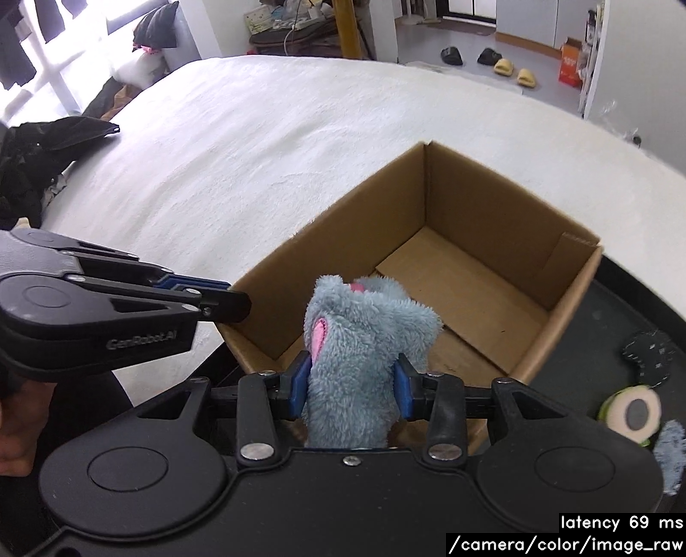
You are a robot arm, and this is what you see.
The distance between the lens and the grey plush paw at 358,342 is 12 centimetres.
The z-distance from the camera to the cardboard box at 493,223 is 22 centimetres.
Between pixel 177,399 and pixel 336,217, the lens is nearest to pixel 177,399.
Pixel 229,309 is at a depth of 18 centimetres.
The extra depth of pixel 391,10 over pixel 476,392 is 113 centimetres.
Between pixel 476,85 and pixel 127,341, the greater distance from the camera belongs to pixel 476,85.
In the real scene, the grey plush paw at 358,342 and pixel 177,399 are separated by 7 centimetres, point to point.
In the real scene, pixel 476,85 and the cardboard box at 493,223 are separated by 42 centimetres, point to point.
